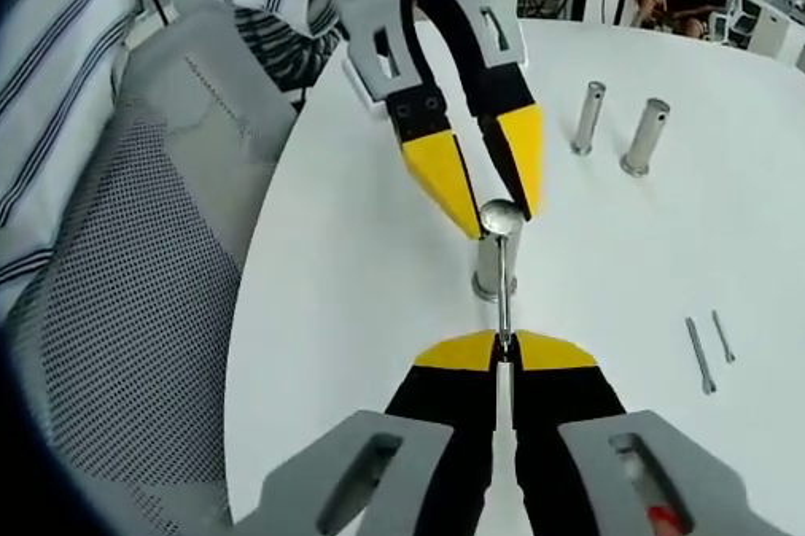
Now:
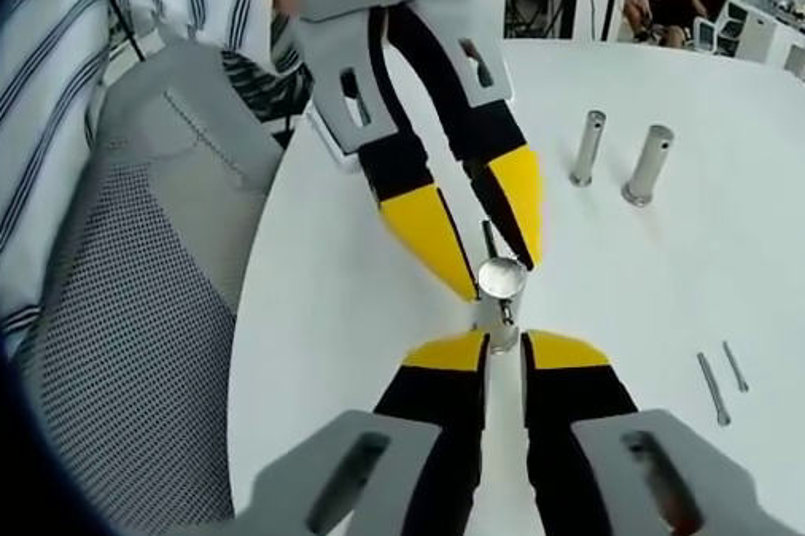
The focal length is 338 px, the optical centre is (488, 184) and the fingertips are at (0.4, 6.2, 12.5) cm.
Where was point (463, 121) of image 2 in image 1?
[479, 80]
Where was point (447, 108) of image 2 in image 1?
[466, 68]
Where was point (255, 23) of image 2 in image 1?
out of view
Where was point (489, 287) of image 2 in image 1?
[490, 225]
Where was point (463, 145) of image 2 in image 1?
[478, 102]
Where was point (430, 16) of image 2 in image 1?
out of view
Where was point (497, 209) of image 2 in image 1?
[502, 158]
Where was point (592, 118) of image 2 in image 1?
[592, 89]
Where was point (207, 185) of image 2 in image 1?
[221, 147]
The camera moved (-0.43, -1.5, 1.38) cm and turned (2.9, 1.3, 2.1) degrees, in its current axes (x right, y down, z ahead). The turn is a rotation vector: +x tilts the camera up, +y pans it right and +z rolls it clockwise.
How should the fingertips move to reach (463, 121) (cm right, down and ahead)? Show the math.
Same point in image 1: (479, 80)
Lens distortion: too large to triangulate
Estimated depth ~ 13.2 cm
Right of the camera = (x - centre x) * depth / focal length = (463 - 488) * 13.2 / 338 = -1.0 cm
Down from the camera = (y - centre y) * depth / focal length = (121 - 184) * 13.2 / 338 = -2.5 cm
Offset = (right, down, depth) - fingertips = (-1.0, -2.5, 13.2) - (0.4, 6.2, 12.5) = (-1.4, -8.7, 0.7) cm
Between the fingers? no
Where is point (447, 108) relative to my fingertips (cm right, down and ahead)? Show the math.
Same point in image 1: (466, 68)
Lens distortion: too large to triangulate
Estimated depth ~ 14.2 cm
Right of the camera = (x - centre x) * depth / focal length = (447 - 488) * 14.2 / 338 = -1.7 cm
Down from the camera = (y - centre y) * depth / focal length = (108 - 184) * 14.2 / 338 = -3.2 cm
Offset = (right, down, depth) - fingertips = (-1.7, -3.2, 14.2) - (0.4, 6.2, 12.5) = (-2.1, -9.4, 1.7) cm
Between the fingers? no
